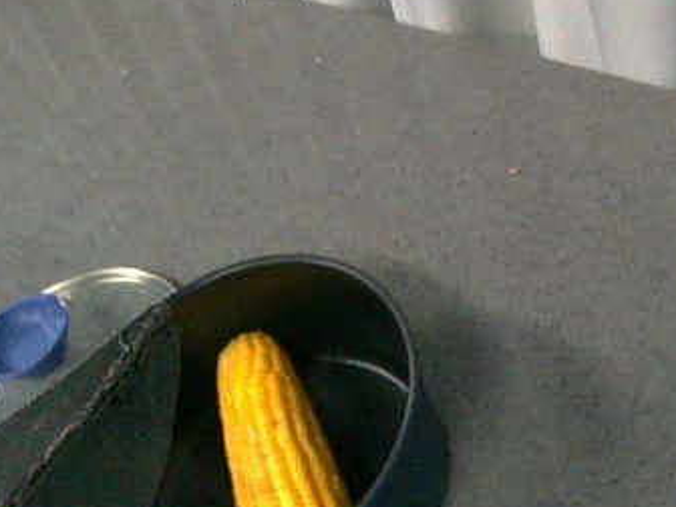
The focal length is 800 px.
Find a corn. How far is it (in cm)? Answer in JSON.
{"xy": [286, 481], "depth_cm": 35.2}
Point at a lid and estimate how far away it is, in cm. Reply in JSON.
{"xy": [103, 300], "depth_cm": 55.3}
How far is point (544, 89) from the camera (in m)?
0.64
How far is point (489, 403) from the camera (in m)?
0.43
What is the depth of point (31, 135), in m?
0.76
